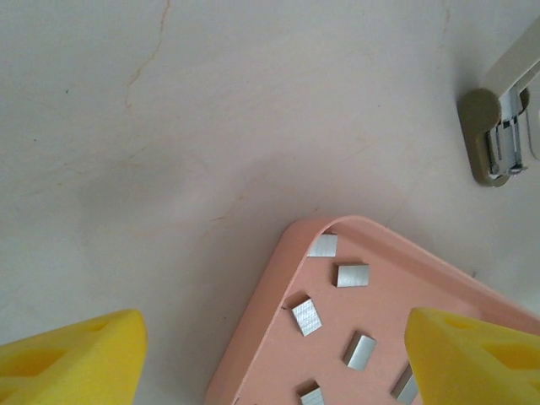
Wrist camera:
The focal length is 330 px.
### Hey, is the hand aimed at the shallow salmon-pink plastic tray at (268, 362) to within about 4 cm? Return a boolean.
false

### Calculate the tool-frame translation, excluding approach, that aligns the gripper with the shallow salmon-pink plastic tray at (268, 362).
Shift 3 mm to the left and 81 mm down.

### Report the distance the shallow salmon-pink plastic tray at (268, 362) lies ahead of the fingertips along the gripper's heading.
Roughly 52 mm ahead of the tips.

